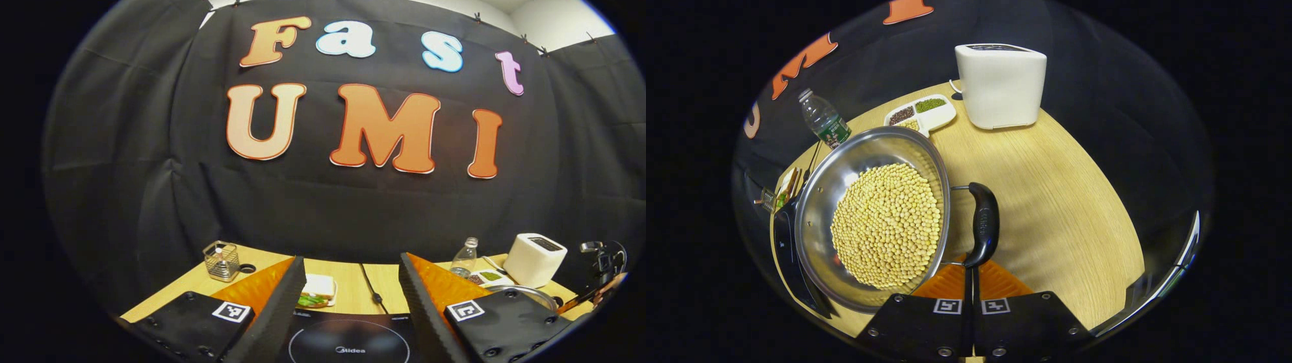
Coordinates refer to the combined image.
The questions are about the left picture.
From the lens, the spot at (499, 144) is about 23.0 in away.
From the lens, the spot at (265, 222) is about 31.1 in away.
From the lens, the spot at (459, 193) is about 25.4 in away.
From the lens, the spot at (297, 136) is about 27.5 in away.
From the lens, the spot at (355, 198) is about 28.4 in away.
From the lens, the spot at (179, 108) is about 26.4 in away.
